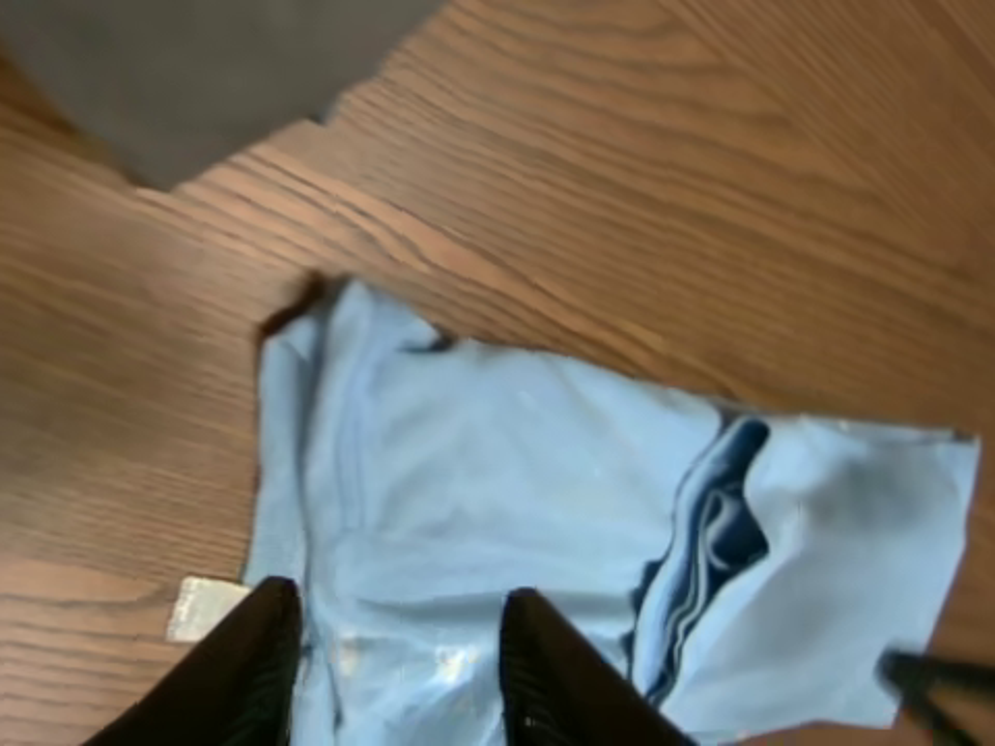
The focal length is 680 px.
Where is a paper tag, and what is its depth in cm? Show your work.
Location: (210, 597)
Edges: (166, 636), (222, 581)
Span in the image = √((222 − 166)² + (636 − 581)²) = 78 px
Real span ≈ 2.9 cm
Depth = focal length × real span ÷ span in the image = 680 × 2.9 ÷ 78 = 25.3 cm
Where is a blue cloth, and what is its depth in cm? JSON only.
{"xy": [736, 537], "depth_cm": 35.4}
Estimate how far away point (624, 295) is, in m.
0.30
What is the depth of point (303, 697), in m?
0.28
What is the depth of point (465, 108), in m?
0.25
